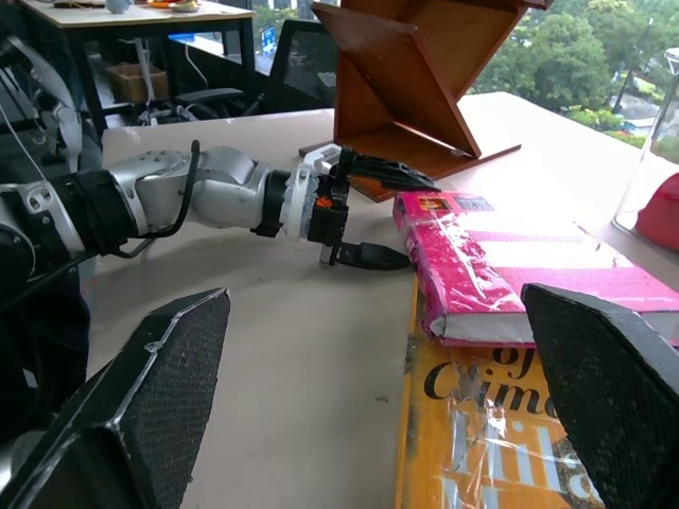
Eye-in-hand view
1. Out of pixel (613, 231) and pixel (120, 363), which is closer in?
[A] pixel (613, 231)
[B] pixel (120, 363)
B
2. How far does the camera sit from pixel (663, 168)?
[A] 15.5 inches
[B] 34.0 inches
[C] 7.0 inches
A
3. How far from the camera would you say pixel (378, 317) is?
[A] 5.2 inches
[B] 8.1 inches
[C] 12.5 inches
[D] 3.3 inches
C
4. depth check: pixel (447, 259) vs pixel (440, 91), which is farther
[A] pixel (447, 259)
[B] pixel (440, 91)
B
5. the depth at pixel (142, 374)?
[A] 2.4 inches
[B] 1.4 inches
A
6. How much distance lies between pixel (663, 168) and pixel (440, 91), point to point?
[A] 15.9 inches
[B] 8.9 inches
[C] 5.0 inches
B
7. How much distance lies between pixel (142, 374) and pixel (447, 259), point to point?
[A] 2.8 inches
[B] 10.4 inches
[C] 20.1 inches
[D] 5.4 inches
B
